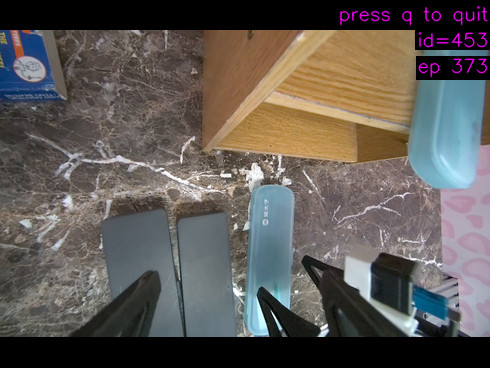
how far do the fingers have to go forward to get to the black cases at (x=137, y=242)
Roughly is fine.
9 cm.

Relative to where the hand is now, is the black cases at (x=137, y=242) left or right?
Left.

